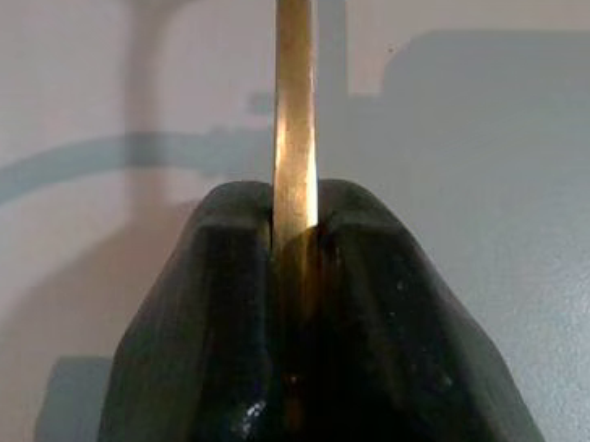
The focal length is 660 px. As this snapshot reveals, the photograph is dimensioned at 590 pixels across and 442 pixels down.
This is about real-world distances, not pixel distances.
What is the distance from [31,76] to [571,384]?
0.351ft

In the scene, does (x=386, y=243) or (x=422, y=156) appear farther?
(x=422, y=156)

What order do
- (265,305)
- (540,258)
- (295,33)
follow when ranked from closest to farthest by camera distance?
(265,305) → (295,33) → (540,258)

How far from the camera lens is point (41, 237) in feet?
0.37

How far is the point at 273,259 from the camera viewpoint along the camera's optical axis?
8.4 centimetres

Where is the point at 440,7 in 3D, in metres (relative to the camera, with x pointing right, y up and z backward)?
(0.027, 0.040, -0.122)

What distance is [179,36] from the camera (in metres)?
0.12

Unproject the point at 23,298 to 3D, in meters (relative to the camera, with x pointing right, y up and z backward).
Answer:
(-0.047, -0.013, -0.111)

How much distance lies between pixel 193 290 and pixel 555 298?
0.07 meters

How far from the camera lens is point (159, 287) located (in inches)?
2.86

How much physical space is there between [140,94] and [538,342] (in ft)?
0.26

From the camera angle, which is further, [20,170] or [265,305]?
[20,170]

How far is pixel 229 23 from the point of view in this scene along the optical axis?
0.395 ft

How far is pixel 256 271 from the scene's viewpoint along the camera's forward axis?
73 mm

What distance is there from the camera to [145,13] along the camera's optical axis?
12.0 centimetres

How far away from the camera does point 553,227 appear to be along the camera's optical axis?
0.379 feet

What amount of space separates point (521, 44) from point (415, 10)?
20 mm

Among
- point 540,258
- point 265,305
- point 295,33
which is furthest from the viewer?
point 540,258

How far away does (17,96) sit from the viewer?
0.388ft

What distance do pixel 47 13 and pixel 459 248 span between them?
88 millimetres

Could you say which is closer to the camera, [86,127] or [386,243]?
[386,243]

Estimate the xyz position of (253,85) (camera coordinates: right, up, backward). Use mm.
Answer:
(-8, 25, -119)

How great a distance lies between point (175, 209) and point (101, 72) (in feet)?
0.10
